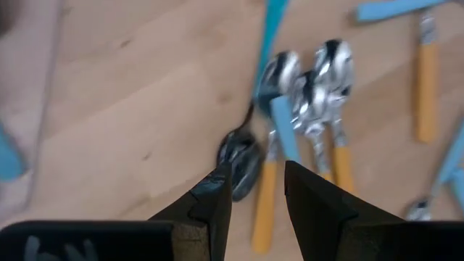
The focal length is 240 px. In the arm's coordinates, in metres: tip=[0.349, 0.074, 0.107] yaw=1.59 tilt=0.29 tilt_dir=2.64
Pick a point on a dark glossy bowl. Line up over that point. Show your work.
Dark glossy bowl: at (239, 156)
Spot straight below the gripper: (228, 143)
Offset right in the image ≈ 0.009 m
Offset up in the image ≈ -0.012 m
Image right, in the arm's axes = (cos(yaw), sin(yaw)) = (cos(1.59), sin(1.59)) = (-0.019, 1.000)
Image up, in the arm's axes = (-sin(yaw), cos(yaw)) = (-1.000, -0.019)
Move = offset right · image right + offset up · image up = 0.009 · (-0.019, 1.000) + (-0.012) · (-1.000, -0.019) = (0.012, 0.009) m
Target = tip + move = (0.349, 0.074) + (0.012, 0.009) = (0.361, 0.083) m
Distance to move = √(0.012² + 0.009²) = 0.015 m
Lined up already (within 0.02 m)? 0.015 < 0.02, so yes
